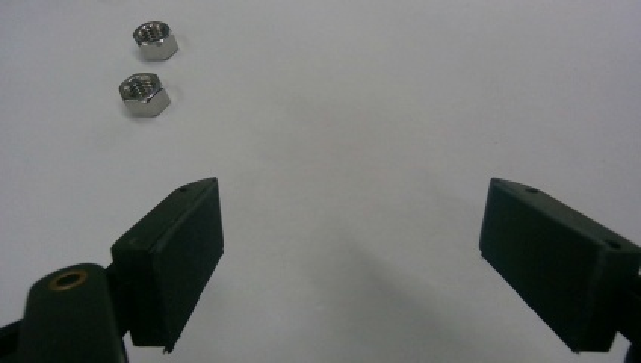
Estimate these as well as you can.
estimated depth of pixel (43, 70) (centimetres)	19
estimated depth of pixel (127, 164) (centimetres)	16
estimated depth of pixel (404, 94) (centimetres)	19
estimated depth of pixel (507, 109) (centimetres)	18
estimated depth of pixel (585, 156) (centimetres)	17
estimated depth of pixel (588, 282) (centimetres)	6
